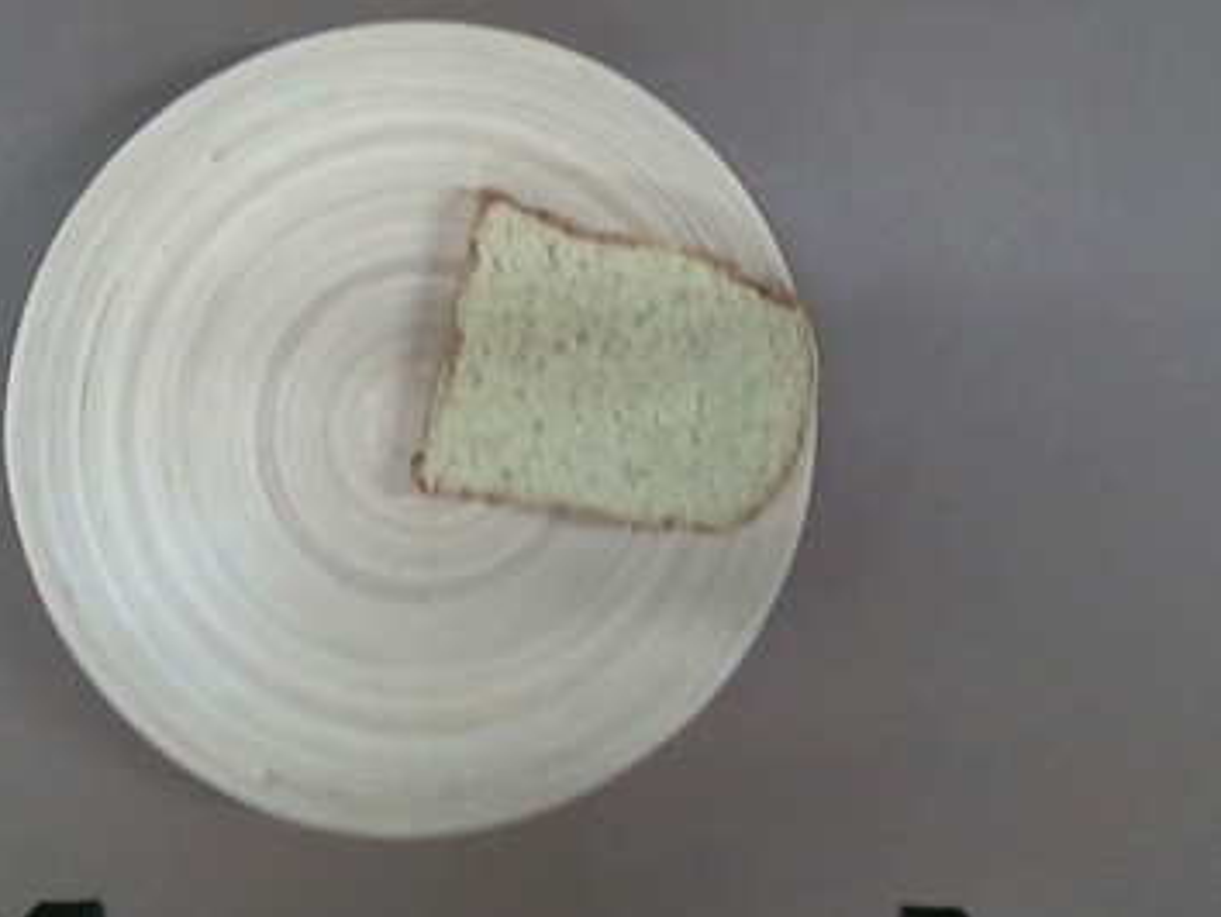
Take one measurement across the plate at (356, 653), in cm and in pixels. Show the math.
Real span ≈ 31.9 cm
Edges: (351, 28), (458, 827)
Span in the image = √((458 − 351)² + (827 − 28)²) = 806 px
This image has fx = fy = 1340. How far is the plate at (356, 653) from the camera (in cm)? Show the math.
Distance = focal length × real span ÷ span in the image = 1340 × 31.9 ÷ 806 = 53.0 cm
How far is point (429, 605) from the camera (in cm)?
54.0
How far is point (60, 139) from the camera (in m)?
0.479
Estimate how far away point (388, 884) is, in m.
0.563
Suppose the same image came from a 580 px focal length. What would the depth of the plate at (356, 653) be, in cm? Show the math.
Distance = focal length × real span ÷ span in the image = 580 × 31.9 ÷ 806 = 23.0 cm
